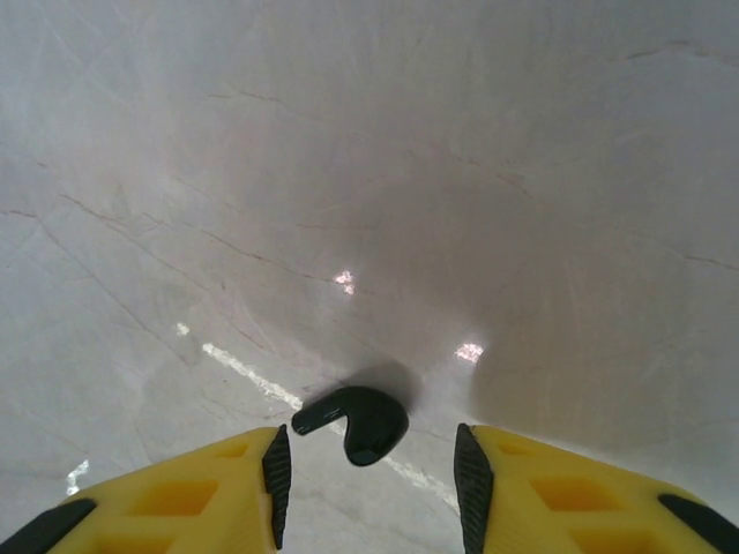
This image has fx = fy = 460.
- the short stem at [356, 421] separation from fingertips: 0.9 centimetres
